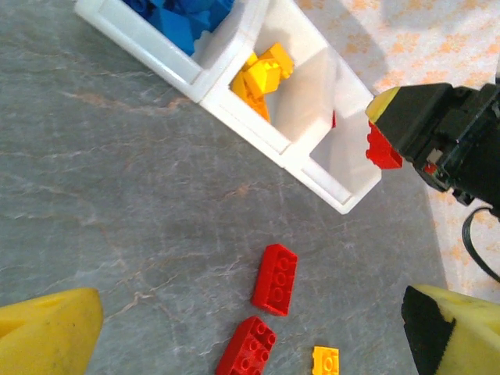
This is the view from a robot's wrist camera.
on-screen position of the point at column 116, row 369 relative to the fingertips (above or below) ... below
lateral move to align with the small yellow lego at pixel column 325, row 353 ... right by 8 cm
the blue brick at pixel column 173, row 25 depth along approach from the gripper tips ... 25 cm
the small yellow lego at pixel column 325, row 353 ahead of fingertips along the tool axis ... 16 cm
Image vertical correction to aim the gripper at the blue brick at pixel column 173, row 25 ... up
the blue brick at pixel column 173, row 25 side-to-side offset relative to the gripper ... left by 7 cm
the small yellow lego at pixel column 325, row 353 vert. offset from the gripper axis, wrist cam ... down by 24 cm
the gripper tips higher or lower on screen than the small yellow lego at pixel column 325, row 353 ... higher
